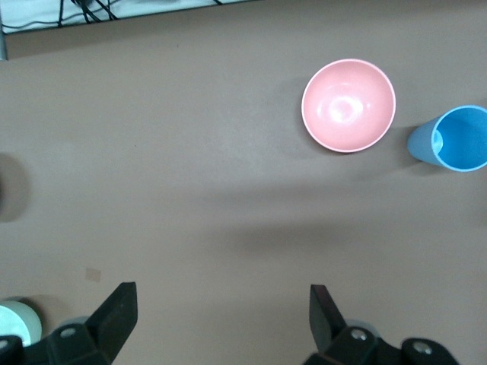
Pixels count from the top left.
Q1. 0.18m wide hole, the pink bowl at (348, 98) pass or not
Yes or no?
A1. yes

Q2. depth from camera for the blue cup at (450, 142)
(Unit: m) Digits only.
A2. 0.448

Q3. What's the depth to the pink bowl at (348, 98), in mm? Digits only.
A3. 468

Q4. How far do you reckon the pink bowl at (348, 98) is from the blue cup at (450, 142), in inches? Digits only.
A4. 6.6

